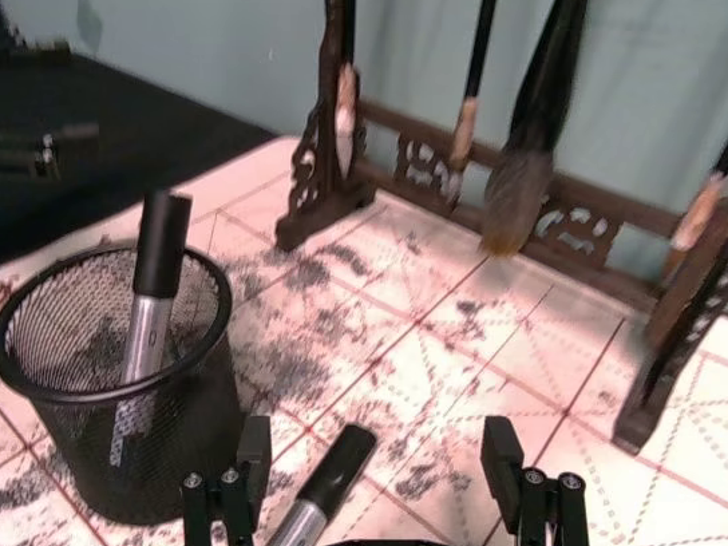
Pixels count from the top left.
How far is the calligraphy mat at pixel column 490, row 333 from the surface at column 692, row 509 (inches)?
~5.2 in
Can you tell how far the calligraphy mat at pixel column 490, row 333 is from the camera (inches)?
~13.1 in
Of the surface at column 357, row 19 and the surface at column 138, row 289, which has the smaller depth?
the surface at column 138, row 289
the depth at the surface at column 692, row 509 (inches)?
~9.8 in
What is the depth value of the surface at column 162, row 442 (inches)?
~8.0 in
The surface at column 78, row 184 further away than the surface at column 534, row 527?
yes
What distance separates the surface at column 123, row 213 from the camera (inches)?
~16.5 in
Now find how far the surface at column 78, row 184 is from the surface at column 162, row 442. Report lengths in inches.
~13.1 in
